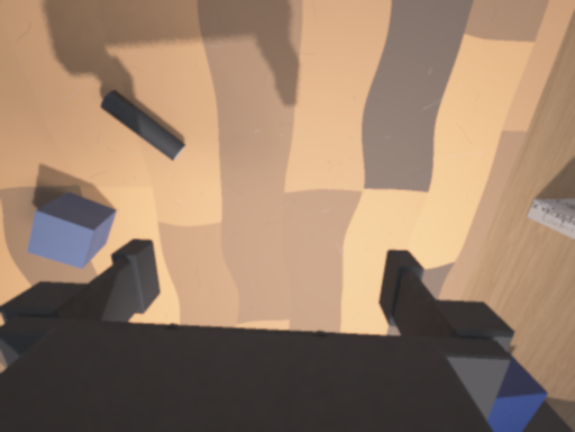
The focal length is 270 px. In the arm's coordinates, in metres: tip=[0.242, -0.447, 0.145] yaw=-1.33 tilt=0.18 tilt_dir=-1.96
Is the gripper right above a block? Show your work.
Block: pixel (71, 230)
Where the gripper would land: (262, 190)
Offset right in the image ≈ -0.123 m
Offset up in the image ≈ -0.013 m
Image right, in the arm's axes = (cos(yaw), sin(yaw)) = (cos(-1.33), sin(-1.33)) = (0.238, -0.971)
Image up, in the arm's axes = (-sin(yaw), cos(yaw)) = (0.971, 0.238)
Move = offset right × image right + offset up × image up = -0.123 × (0.238, -0.971) + (-0.013) × (0.971, 0.238) = (-0.042, 0.116) m
Goal = tip + move = (0.242, -0.447) + (-0.042, 0.116) = (0.200, -0.331) m
Distance to move = √((-0.042)² + 0.116²) = 0.123 m
Lined up (within 0.02 m)? 0.123 ≥ 0.02, so no
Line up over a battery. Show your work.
Battery: pixel (142, 124)
Where the gripper would land: (262, 190)
Offset right in the image ≈ -0.074 m
Offset up in the image ≈ 0.049 m
Image right, in the arm's axes = (cos(yaw), sin(yaw)) = (cos(-1.33), sin(-1.33)) = (0.238, -0.971)
Image up, in the arm's axes = (-sin(yaw), cos(yaw)) = (0.971, 0.238)
Move = offset right × image right + offset up × image up = -0.074 × (0.238, -0.971) + 0.049 × (0.971, 0.238) = (0.030, 0.084) m
Goal = tip + move = (0.242, -0.447) + (0.030, 0.084) = (0.272, -0.363) m
Distance to move = √(0.030² + 0.084²) = 0.089 m
Already lined up (within 0.02 m)? 0.089 ≥ 0.02, so no
